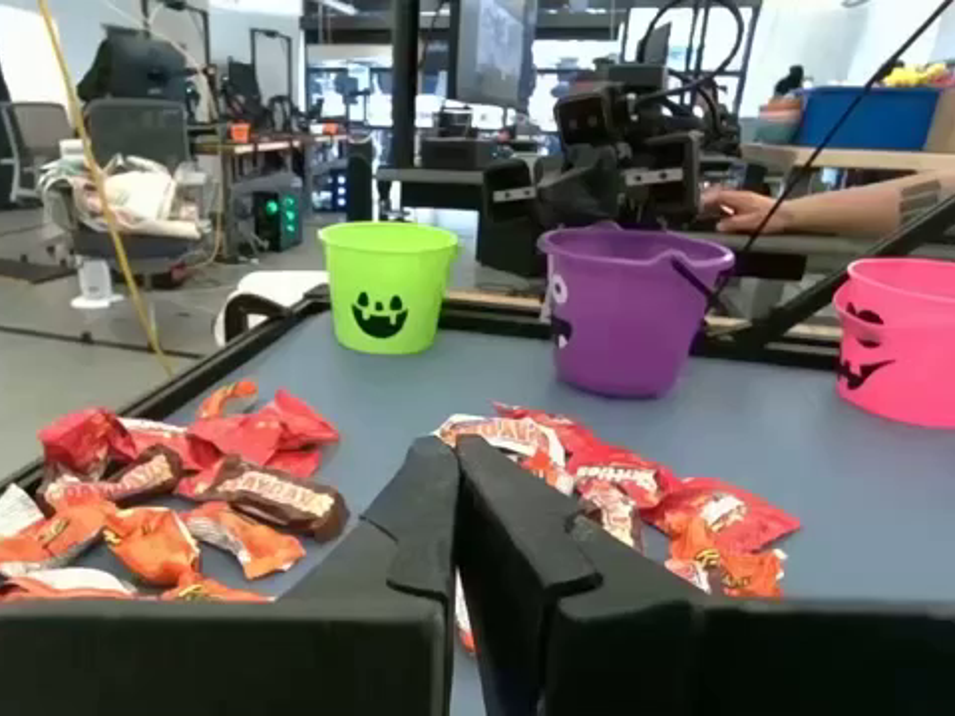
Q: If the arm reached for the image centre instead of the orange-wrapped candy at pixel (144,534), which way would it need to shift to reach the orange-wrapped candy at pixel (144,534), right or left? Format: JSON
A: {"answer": "left"}
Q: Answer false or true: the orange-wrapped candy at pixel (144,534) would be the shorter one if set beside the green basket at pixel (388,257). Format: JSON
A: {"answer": "true"}
